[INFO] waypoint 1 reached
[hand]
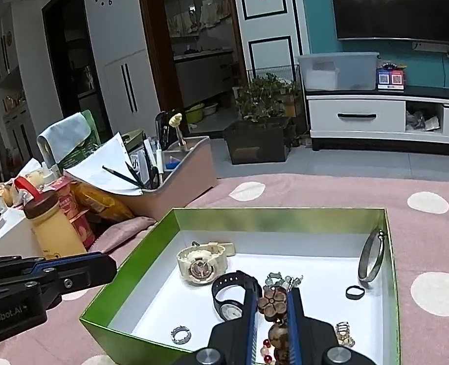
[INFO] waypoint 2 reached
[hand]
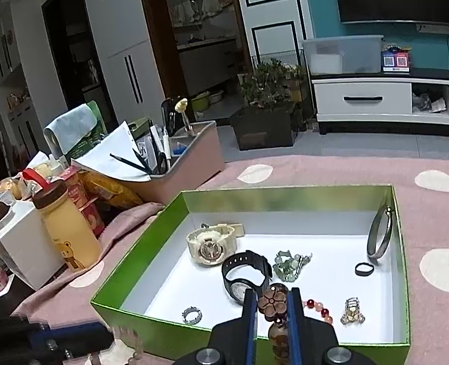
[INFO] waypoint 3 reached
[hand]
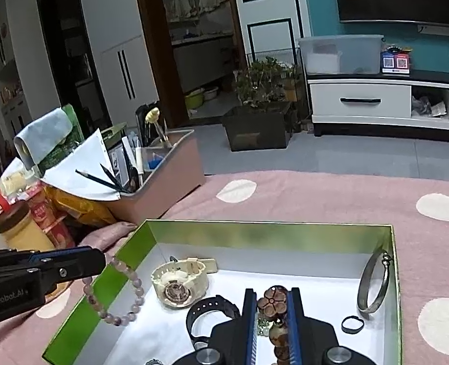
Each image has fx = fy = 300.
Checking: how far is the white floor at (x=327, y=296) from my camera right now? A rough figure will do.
0.3 m

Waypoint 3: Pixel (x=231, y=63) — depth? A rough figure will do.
3.8 m

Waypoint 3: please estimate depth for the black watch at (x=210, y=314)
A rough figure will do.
0.3 m

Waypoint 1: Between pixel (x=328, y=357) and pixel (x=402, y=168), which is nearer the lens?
pixel (x=328, y=357)

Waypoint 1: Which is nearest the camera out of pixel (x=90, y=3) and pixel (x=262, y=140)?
pixel (x=262, y=140)

